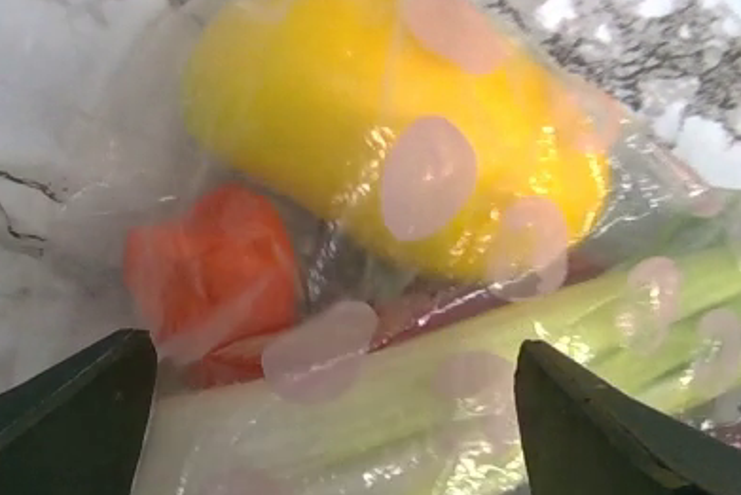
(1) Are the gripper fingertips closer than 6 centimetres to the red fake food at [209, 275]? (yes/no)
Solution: yes
